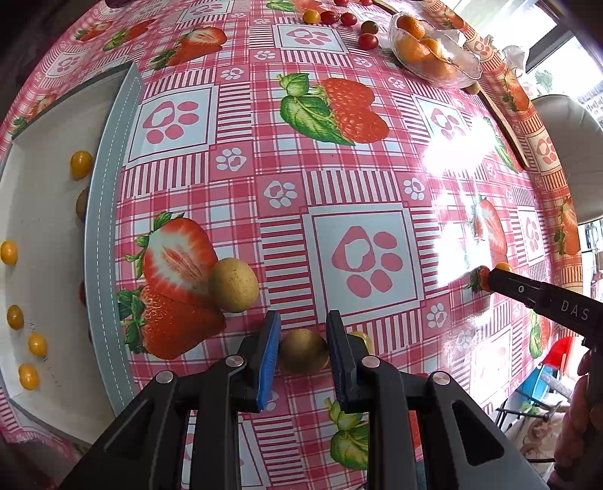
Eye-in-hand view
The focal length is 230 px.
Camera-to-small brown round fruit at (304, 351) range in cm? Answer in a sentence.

It's about 10.3 cm away.

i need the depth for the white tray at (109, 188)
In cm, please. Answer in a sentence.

I'd say 10.5 cm.

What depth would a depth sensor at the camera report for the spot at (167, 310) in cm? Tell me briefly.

Estimated at 11.7 cm.

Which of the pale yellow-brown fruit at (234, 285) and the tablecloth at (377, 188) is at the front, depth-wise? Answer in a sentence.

I'd say the pale yellow-brown fruit.

